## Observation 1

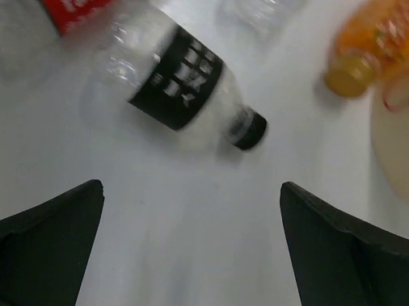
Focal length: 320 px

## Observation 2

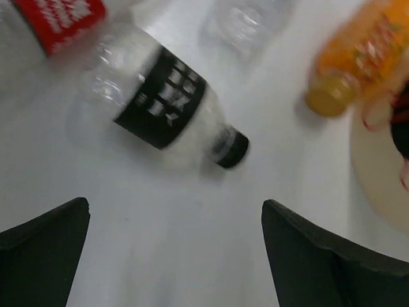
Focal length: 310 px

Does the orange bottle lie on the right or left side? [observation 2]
right
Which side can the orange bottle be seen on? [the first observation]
right
